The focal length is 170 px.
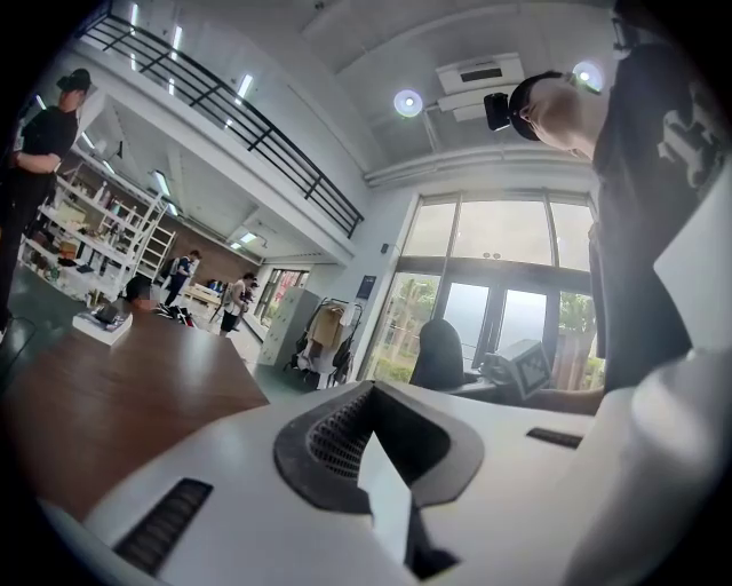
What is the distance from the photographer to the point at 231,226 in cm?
400.1

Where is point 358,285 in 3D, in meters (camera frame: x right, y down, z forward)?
(-0.210, -0.165, 3.234)

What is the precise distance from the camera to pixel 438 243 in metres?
3.00

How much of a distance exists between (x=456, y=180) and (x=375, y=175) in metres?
1.89

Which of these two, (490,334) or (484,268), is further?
(484,268)

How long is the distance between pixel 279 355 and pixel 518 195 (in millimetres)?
5598

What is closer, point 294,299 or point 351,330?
point 351,330

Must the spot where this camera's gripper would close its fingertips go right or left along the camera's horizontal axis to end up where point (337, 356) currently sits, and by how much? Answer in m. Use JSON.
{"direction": "left", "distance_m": 0.471}

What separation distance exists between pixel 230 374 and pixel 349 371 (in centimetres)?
197.7

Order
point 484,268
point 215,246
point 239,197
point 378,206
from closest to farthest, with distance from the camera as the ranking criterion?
point 484,268, point 239,197, point 378,206, point 215,246

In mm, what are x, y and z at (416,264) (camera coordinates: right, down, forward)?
(840, -524, 2996)

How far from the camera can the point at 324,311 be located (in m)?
2.86

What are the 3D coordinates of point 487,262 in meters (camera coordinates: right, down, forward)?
(1.784, -0.480, 2.303)

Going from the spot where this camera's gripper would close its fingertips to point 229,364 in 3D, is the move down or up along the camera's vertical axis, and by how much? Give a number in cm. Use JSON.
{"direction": "down", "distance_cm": 30.0}

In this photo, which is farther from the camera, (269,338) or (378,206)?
(378,206)

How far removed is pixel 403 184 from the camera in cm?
366.4

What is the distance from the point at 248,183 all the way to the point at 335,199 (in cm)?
177.2

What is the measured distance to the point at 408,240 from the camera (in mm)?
3336

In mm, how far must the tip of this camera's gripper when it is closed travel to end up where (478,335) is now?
2539

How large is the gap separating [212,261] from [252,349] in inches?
158.44

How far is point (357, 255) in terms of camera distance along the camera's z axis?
11.662 feet

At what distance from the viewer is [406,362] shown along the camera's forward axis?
259.4 centimetres

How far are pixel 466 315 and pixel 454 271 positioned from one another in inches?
28.38

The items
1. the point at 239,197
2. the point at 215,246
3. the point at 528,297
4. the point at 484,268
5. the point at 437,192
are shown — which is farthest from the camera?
the point at 215,246

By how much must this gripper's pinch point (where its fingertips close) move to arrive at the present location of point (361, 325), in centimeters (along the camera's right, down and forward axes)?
(-13.7, 47.1, 274.5)

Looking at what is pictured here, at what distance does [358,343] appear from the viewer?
2.76m

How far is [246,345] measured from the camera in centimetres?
396.6
